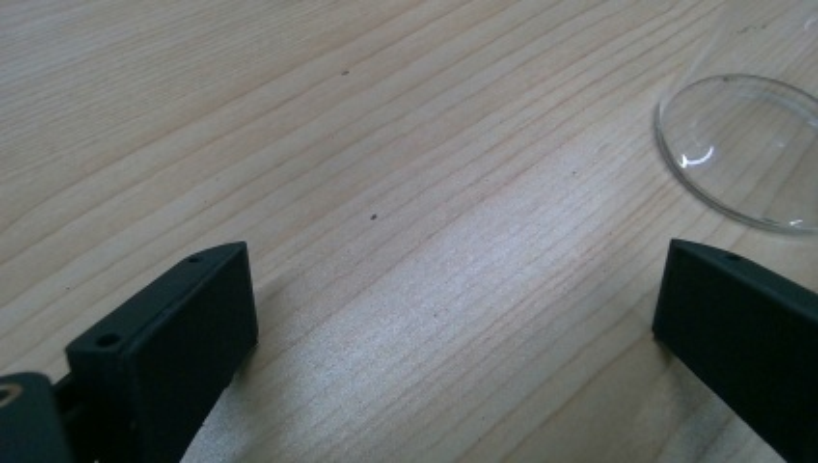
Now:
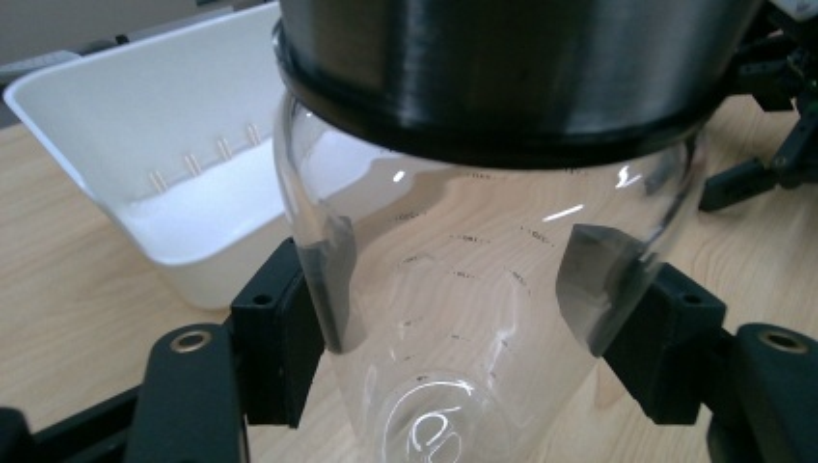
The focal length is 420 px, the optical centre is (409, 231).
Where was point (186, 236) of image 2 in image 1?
out of view
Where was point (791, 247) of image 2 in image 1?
out of view
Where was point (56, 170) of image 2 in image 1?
out of view
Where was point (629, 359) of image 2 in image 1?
out of view
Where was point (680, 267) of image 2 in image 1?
out of view
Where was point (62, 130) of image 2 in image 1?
out of view
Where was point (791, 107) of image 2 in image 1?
out of view
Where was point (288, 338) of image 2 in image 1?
on the gripper
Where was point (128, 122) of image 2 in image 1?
out of view
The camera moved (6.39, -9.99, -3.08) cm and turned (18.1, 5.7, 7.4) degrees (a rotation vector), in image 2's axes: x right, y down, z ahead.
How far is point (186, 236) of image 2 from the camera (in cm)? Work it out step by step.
Same point in image 1: out of view, so can't triangulate
Estimated depth ≈ 26.2 cm
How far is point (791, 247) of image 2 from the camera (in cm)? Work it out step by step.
Same point in image 1: out of view, so can't triangulate
Estimated depth ≈ 25.5 cm
